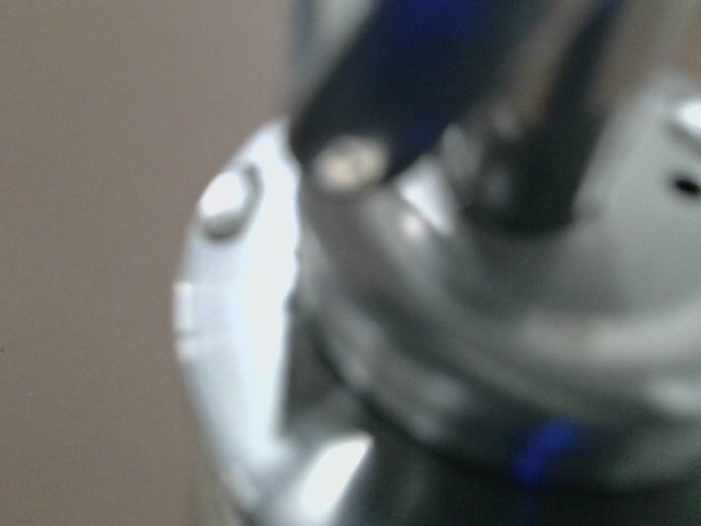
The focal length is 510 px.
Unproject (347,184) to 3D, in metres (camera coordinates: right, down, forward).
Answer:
(-0.001, -0.022, 0.143)

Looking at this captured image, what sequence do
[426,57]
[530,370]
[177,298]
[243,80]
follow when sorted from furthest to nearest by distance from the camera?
[243,80]
[177,298]
[530,370]
[426,57]

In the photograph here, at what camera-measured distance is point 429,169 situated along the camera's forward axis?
0.602 feet

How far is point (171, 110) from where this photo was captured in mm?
345

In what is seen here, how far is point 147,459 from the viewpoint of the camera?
0.219 m

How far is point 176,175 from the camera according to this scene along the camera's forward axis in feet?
1.018

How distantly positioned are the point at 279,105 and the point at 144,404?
0.682 ft

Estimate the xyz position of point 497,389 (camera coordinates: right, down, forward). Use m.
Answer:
(0.053, 0.046, 0.183)

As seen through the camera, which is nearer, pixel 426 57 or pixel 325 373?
pixel 426 57

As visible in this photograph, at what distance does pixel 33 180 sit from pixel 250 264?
7.54 inches

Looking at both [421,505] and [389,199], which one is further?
[389,199]

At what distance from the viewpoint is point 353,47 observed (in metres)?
0.117

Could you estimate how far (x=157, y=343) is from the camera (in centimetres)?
24.9

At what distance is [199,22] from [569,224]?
350 mm

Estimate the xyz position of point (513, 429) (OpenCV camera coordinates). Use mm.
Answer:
(57, 59, 178)

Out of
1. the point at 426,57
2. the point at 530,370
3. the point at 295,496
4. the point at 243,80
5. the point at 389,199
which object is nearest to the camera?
the point at 426,57

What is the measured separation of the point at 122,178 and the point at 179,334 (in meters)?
0.120

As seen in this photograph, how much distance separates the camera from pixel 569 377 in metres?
0.181

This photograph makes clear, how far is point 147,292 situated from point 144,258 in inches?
0.89

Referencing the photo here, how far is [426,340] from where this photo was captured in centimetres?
19.0

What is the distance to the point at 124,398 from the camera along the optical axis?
235mm

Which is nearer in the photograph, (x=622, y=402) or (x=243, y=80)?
(x=622, y=402)

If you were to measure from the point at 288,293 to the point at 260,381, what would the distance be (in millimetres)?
38
